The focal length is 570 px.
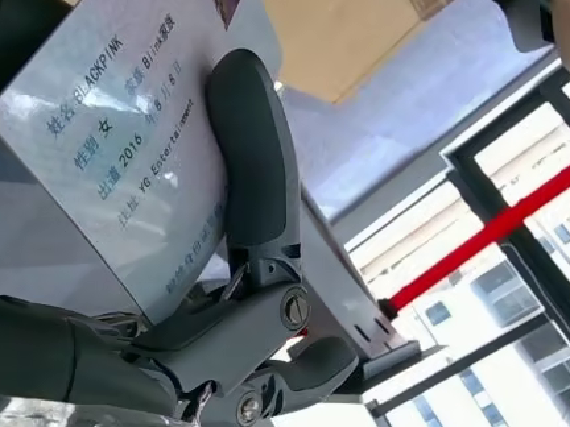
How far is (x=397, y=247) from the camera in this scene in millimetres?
4120

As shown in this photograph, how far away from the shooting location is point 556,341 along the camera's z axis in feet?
11.501

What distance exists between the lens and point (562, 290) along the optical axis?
3.459m

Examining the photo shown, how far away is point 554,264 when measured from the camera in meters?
3.503

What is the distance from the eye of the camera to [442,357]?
386.5 centimetres

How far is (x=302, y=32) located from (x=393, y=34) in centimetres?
15.1

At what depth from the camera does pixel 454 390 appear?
3799mm

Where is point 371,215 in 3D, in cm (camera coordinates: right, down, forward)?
(58.0, 1.2, 390.9)

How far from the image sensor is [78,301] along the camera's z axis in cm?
269.7

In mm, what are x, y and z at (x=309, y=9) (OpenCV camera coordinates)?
(21, -183, 507)

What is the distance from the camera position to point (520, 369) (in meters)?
3.595

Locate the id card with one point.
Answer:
(124, 129)
